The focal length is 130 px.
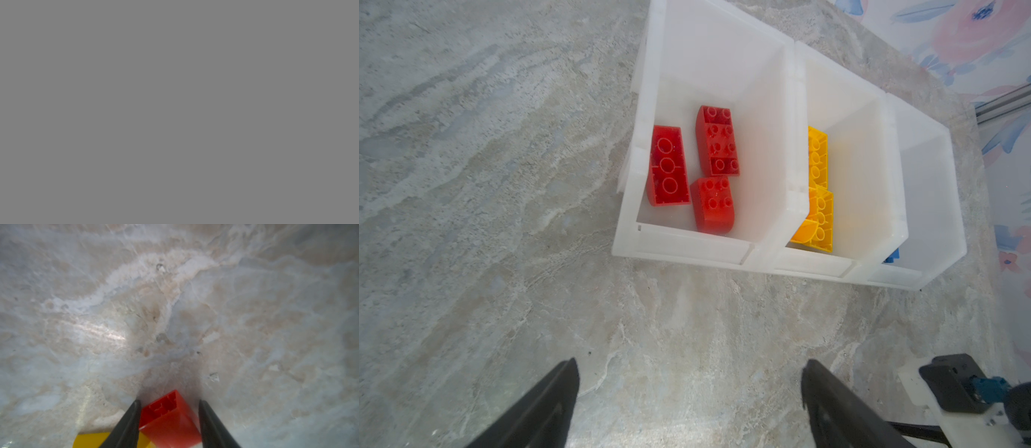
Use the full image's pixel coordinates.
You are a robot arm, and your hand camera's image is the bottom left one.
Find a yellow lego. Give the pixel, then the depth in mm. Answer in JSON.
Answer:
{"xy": [87, 440], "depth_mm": 98}

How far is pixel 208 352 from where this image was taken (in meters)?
0.083

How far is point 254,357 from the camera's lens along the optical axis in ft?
0.280

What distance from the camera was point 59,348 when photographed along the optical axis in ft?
0.251

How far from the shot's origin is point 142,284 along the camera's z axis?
0.066 metres

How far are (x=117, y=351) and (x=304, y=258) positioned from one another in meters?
0.114

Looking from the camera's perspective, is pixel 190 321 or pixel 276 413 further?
pixel 276 413

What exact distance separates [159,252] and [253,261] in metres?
0.048

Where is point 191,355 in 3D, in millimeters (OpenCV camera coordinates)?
(14, 12, 83)

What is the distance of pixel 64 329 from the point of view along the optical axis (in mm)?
73

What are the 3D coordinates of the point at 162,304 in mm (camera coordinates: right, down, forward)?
(-5, -17, 70)

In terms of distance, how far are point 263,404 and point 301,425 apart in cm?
5.2

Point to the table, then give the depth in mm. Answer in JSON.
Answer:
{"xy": [175, 301], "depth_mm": 70}

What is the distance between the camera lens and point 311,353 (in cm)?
8.7

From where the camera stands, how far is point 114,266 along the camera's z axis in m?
0.063

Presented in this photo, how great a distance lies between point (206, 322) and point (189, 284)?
23mm

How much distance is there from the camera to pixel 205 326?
7.6cm

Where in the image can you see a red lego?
(170, 417)

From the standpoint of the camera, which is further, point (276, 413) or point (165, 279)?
point (276, 413)
